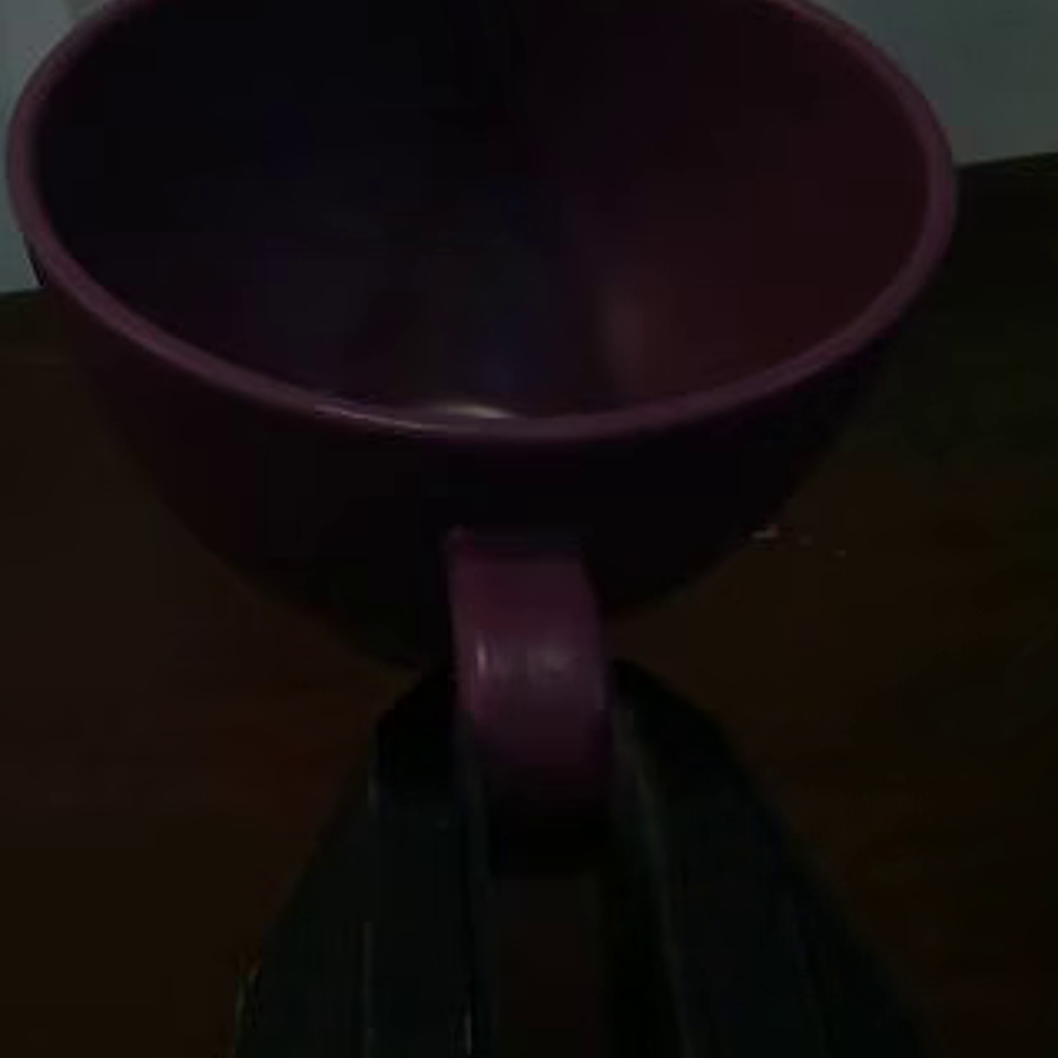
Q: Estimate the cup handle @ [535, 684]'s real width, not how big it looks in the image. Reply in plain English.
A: The true width of the cup handle @ [535, 684] is 1.0 cm.
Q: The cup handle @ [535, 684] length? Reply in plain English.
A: The object referred to as the cup handle @ [535, 684] is roughly 2.3 cm long.
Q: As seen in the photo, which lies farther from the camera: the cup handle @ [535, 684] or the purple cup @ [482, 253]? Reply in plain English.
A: Between the purple cup @ [482, 253] and the cup handle @ [535, 684], the one that lies farther from the camera is the purple cup.
